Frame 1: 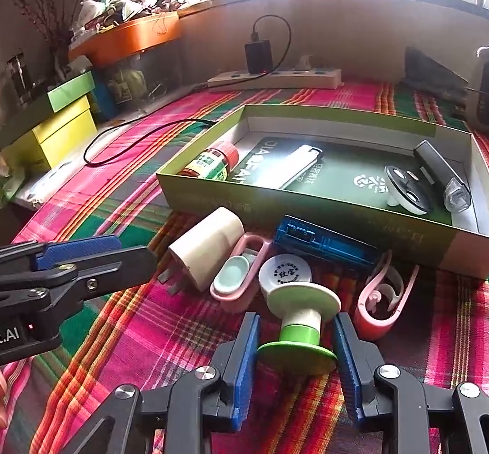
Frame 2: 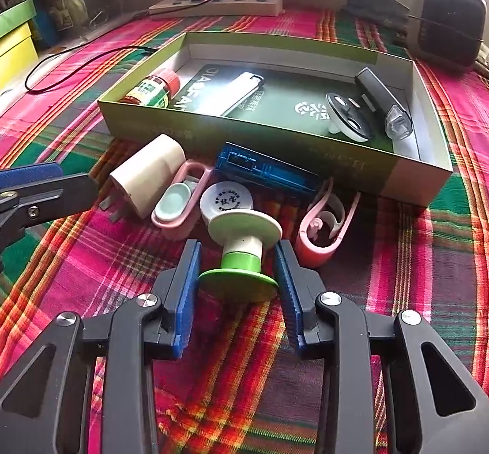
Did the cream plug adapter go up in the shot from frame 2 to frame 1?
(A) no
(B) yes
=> A
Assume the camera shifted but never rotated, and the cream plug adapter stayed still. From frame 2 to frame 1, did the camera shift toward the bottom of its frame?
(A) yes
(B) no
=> B
